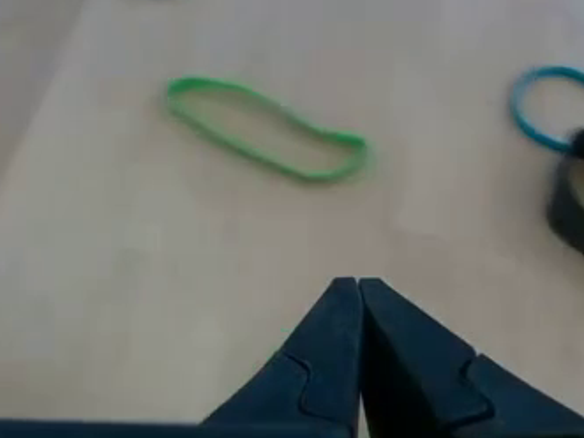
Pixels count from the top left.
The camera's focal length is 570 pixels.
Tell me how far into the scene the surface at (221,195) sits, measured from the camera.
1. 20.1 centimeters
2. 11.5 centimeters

1

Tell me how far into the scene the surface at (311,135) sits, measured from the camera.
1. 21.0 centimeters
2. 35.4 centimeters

1

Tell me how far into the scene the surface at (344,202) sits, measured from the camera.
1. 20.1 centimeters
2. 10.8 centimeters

1

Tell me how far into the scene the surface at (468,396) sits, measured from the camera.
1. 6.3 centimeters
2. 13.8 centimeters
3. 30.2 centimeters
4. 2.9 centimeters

1

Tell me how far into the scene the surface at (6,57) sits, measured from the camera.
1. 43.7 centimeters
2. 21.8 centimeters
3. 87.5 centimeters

2

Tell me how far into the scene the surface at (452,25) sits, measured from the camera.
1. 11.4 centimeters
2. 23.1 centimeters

2

